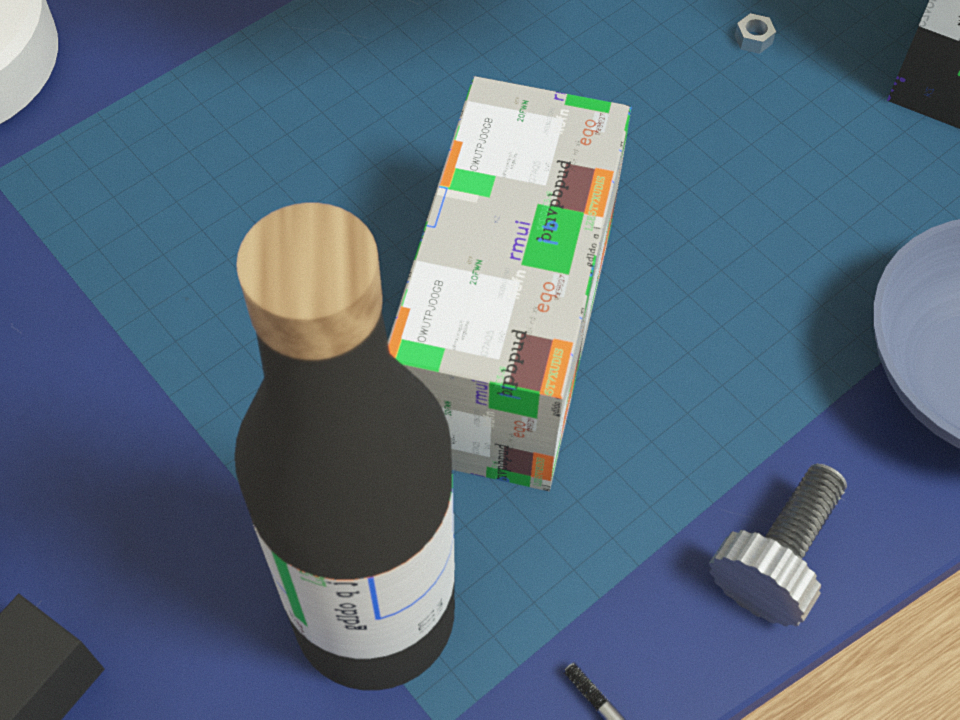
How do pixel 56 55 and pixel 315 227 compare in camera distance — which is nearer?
pixel 315 227

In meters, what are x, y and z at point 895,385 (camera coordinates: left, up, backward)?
(-0.158, -0.010, -0.487)

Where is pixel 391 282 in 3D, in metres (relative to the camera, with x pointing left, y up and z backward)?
(0.038, 0.033, -0.547)

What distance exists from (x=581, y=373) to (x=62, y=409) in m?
0.210

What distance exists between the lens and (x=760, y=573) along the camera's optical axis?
447 millimetres

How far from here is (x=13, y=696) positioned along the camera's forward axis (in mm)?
424

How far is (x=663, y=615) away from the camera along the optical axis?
1.563ft

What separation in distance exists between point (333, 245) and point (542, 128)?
228 millimetres

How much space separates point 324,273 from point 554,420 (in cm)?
18.8

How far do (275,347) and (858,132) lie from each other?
1.284 ft

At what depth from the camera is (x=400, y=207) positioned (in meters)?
0.567

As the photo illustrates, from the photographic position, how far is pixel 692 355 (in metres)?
0.531

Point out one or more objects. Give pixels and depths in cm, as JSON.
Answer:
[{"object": "box", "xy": [512, 273], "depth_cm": 45.6}, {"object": "nut", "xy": [757, 27], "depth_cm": 61.7}]

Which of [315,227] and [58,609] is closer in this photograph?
[315,227]

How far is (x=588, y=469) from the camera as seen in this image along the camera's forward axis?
0.505 meters

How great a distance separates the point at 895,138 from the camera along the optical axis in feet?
1.932

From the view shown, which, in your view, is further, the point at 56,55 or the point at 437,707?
the point at 56,55

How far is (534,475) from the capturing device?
1.607 ft
